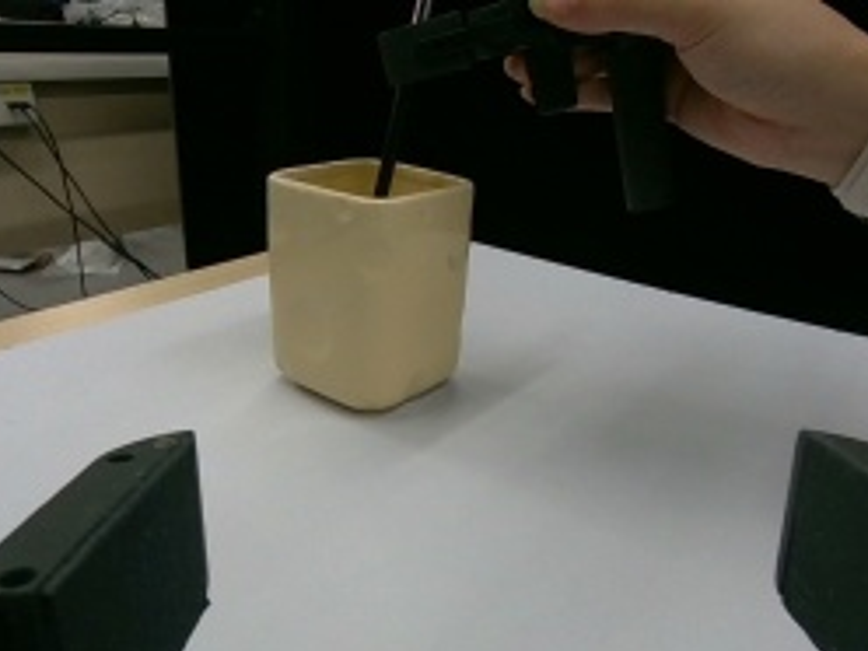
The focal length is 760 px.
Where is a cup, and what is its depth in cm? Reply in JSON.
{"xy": [369, 253], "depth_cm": 34.6}
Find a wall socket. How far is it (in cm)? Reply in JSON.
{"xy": [5, 96], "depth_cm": 139.2}
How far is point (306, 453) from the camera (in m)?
0.355
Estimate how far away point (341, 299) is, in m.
0.361
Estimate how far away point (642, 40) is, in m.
0.336
